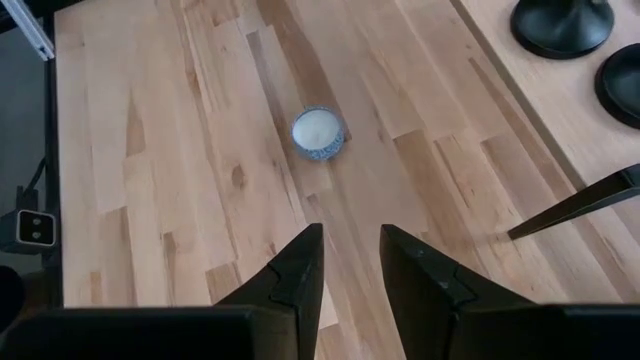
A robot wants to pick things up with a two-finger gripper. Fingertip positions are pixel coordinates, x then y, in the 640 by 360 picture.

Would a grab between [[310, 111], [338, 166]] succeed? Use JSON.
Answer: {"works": true}

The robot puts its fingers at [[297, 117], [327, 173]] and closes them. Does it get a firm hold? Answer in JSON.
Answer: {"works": true}

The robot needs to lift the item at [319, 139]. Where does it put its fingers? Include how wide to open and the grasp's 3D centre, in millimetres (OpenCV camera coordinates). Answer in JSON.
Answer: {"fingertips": [[289, 151], [349, 128]], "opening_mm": 80, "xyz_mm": [-8, -51, 406]}

